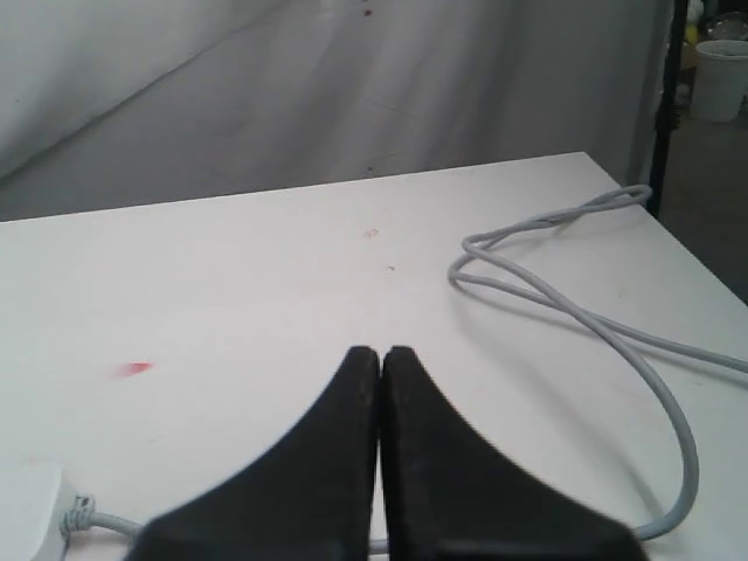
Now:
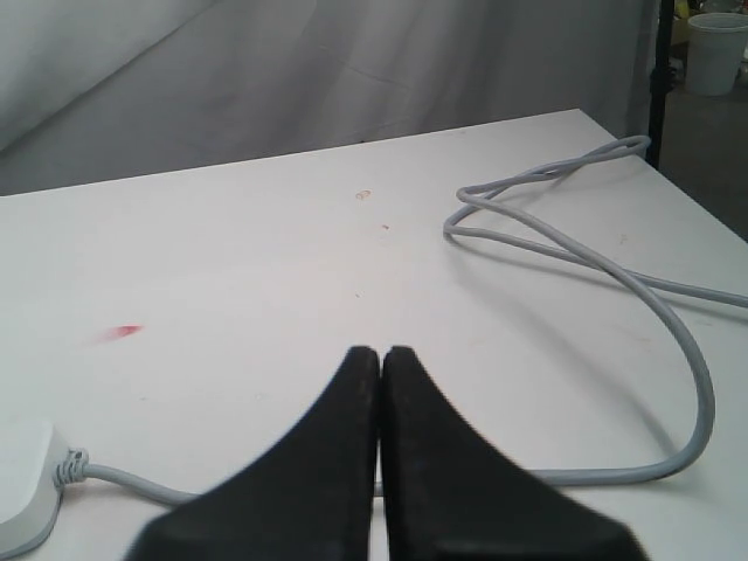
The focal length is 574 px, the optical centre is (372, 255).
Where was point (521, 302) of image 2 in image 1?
[521, 354]
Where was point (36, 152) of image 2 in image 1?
[51, 171]
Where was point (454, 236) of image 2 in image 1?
[458, 282]
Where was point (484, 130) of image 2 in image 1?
[490, 170]
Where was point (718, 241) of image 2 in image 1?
[713, 298]
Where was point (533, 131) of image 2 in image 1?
[538, 173]
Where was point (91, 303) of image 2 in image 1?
[104, 337]
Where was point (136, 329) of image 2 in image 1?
[146, 366]
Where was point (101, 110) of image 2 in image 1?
[116, 132]
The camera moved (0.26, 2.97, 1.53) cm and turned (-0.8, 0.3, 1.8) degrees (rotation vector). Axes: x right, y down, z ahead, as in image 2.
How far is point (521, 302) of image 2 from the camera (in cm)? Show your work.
Match in image 1: (521, 354)
Lens distortion: small
Corrected for the turn = (521, 354) rotated by (0.8, -0.3, -1.8) degrees = (520, 341)
Parallax in y = 341 - 302 = 39 px
Pixels from centre = 341 - 255 = 86 px
Depth = (focal length * move down - pixels from centre * move ahead) / parallax = (574 * 2.97 - 86 * 1.53) / 39 = (1704.78 - 131.58) / 39 = 1573.2 / 39 = 40.3 cm
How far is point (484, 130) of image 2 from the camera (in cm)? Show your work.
Match in image 1: (490, 170)
Lens distortion: small
Corrected for the turn = (490, 170) rotated by (0.8, -0.3, -1.8) degrees = (484, 158)
Parallax in y = 158 - 130 = 28 px
Pixels from centre = 158 - 255 = -97 px
Depth = (focal length * move down - pixels from centre * move ahead) / parallax = (574 * 2.97 - (-97) * 1.53) / 28 = (1704.78 - (-148.41)) / 28 = 1853.19 / 28 = 66.2 cm
